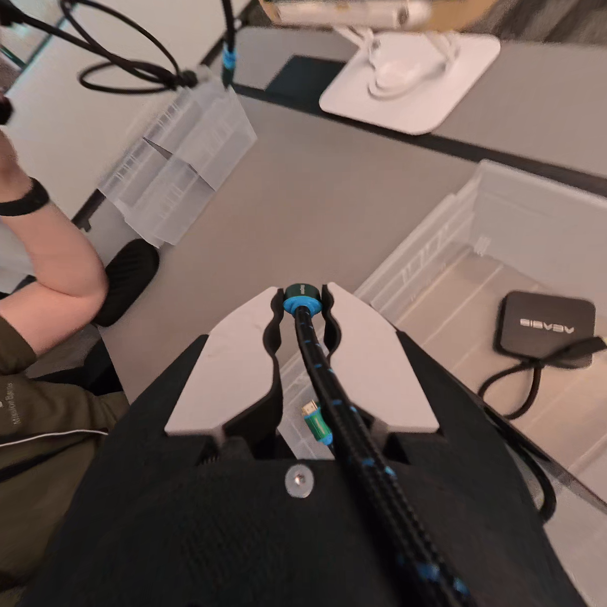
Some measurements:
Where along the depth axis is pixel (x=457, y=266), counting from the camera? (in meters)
0.280 m.
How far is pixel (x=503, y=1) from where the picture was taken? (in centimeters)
125.0 cm.
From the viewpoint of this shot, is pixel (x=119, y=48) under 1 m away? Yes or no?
No.
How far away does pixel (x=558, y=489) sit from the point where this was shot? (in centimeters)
19.9 cm.
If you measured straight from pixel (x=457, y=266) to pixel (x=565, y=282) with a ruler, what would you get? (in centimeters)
8.5 cm.
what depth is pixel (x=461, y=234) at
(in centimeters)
25.2 cm.
